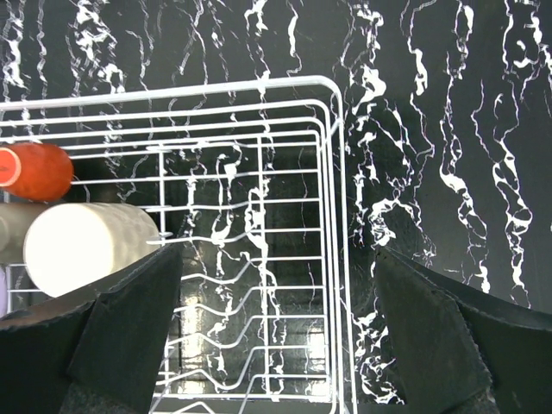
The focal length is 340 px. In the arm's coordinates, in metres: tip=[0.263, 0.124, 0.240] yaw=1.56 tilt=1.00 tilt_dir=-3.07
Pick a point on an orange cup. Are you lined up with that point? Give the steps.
Orange cup: pixel (35, 170)
Where the gripper would land, going straight down: (304, 252)
Offset right in the image ≈ -0.264 m
Offset up in the image ≈ 0.084 m
Image right, in the arm's axes = (cos(yaw), sin(yaw)) = (cos(1.56), sin(1.56)) = (0.011, 1.000)
Image up, in the arm's axes = (-sin(yaw), cos(yaw)) = (-1.000, 0.011)
Move = offset right × image right + offset up × image up = -0.264 × (0.011, 1.000) + 0.084 × (-1.000, 0.011) = (-0.087, -0.263) m
Goal = tip + move = (0.263, 0.124) + (-0.087, -0.263) = (0.176, -0.139) m
Length of the move = √((-0.087)² + (-0.263)²) = 0.277 m
Lined up (within 0.02 m)? 0.277 ≥ 0.02, so no
